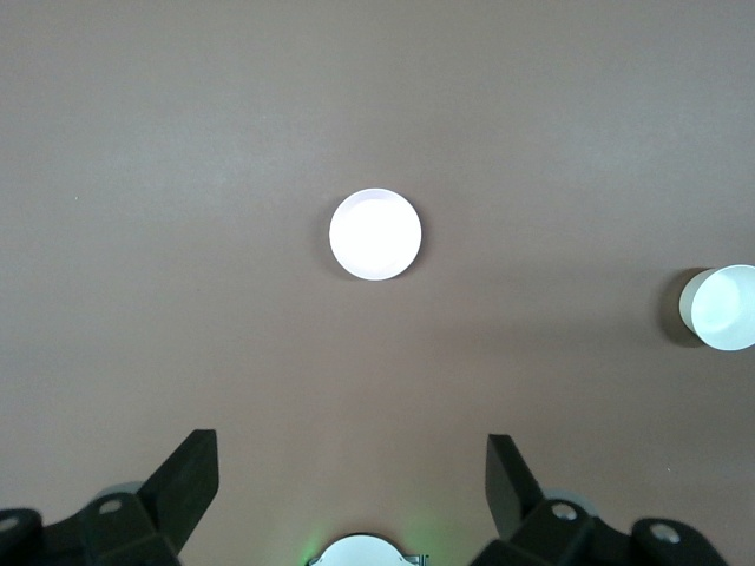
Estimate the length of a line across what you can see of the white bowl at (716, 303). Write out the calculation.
Actual size ≈ 11.0 cm
Opposite edges: (717, 269), (717, 348)
Apparent size = 348 - 269 = 79 px
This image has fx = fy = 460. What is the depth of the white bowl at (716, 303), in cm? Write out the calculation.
Depth = focal length * actual size / apparent size = 460 * 11.0 / 79 = 64.1 cm
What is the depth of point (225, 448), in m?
0.694
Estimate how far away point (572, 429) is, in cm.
69.1
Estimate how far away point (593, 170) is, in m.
0.624
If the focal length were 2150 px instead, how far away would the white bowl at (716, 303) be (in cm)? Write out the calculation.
Depth = focal length * actual size / apparent size = 2150 * 11.0 / 79 = 299.4 cm
